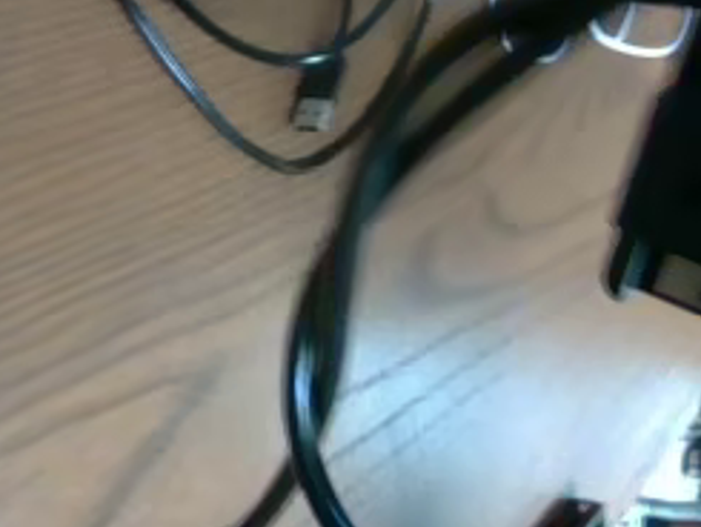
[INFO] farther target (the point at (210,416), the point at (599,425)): the point at (599,425)
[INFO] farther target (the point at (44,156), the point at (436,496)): the point at (436,496)
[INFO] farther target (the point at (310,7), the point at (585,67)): the point at (585,67)
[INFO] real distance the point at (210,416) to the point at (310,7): 17 centimeters
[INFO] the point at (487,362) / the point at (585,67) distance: 21 centimeters
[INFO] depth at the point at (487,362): 51 centimeters
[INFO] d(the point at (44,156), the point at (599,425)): 47 centimeters
